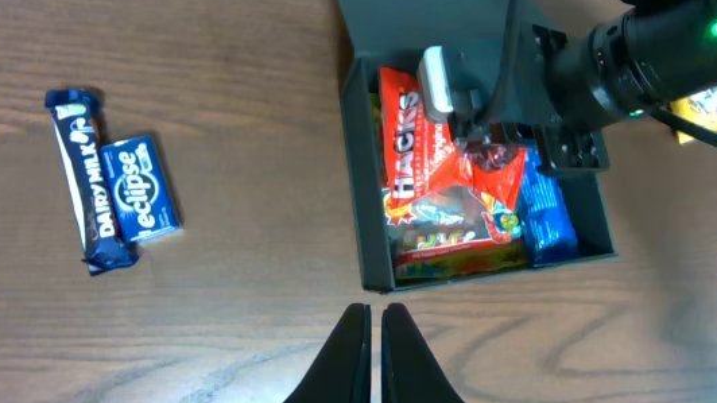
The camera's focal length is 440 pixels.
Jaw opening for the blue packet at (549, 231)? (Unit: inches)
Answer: 1.5 inches
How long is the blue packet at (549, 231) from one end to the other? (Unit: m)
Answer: 0.095 metres
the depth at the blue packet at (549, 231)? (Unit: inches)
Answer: 14.7 inches
